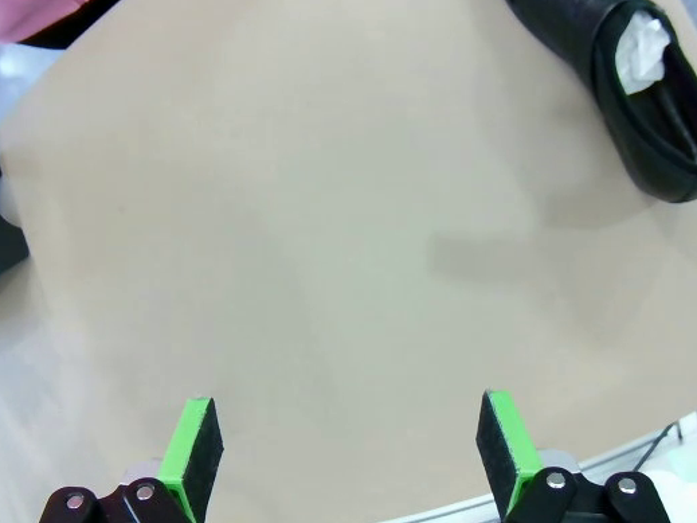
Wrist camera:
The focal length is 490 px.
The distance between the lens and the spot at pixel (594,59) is 262 mm.
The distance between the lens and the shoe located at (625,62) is 254 mm.
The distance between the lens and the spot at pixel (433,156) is 372 mm.
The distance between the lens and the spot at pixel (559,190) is 349 mm.
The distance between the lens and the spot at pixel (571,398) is 364 mm.
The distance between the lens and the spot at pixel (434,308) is 387 mm.
